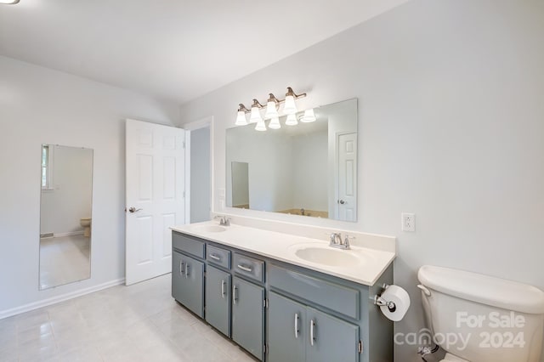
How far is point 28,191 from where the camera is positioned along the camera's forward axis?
229 centimetres

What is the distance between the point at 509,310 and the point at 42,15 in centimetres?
322

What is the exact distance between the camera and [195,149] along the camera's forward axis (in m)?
4.08

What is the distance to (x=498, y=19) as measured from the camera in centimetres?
121

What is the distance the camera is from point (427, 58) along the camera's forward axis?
1.41 metres

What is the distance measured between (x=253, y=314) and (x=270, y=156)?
1.35 metres

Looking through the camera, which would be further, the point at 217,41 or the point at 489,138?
the point at 217,41

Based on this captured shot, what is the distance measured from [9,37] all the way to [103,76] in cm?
74

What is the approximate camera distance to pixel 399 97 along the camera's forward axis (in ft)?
4.96

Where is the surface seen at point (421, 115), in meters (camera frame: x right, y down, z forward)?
(0.92, -0.41, 1.43)

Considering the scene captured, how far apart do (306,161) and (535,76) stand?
1350 mm

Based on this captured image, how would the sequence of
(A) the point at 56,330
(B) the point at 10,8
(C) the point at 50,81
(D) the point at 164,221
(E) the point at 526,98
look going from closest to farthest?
(E) the point at 526,98
(B) the point at 10,8
(A) the point at 56,330
(C) the point at 50,81
(D) the point at 164,221

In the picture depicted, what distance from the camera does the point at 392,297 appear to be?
1.21 meters

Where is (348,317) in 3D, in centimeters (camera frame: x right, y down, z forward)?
(39, 70, 119)

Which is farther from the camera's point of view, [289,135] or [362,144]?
[289,135]

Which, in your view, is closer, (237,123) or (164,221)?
(237,123)

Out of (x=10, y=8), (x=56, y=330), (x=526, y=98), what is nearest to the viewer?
(x=526, y=98)

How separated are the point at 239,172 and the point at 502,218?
2.09 meters

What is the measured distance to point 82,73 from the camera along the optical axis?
2518 millimetres

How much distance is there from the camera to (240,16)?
161 centimetres

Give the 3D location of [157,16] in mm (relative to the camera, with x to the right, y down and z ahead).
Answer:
(-795, -1144, 1615)

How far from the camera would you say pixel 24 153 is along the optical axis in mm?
2270

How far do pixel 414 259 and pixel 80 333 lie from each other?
8.73 ft
